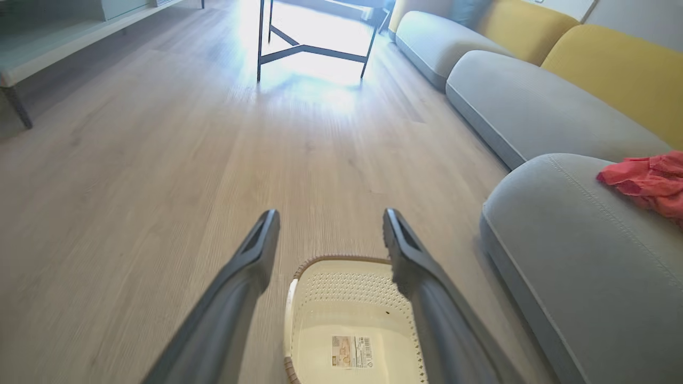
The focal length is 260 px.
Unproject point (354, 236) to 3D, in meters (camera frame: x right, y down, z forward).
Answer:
(0.045, 0.150, 0.733)

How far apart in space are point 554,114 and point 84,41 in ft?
5.829

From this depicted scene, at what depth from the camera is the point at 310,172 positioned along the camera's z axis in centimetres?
90.3

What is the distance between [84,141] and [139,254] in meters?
0.502

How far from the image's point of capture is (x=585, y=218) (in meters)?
0.493

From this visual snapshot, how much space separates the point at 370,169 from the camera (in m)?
0.983

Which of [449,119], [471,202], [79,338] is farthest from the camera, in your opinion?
[449,119]

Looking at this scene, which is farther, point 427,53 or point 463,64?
point 427,53

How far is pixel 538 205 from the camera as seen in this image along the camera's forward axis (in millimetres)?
581

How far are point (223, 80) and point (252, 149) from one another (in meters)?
0.571

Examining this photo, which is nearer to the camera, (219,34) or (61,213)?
(61,213)

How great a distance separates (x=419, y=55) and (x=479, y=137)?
39.74 inches

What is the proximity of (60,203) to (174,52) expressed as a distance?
110.4 cm

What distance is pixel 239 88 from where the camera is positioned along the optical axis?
4.049 ft

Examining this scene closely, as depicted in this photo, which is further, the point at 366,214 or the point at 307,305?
the point at 366,214

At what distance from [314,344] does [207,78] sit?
1.254 meters

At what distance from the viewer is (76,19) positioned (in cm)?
99.5

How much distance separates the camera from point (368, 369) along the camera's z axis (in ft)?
1.594

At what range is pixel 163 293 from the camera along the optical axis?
20.67 inches

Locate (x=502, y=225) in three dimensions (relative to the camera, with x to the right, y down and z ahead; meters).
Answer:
(0.425, 0.110, 0.667)

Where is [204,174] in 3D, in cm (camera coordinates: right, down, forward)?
(-40.9, -2.8, 79.3)

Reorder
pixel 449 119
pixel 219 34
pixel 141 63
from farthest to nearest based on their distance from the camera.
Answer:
pixel 219 34 → pixel 449 119 → pixel 141 63

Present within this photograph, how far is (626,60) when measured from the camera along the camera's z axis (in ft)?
3.999
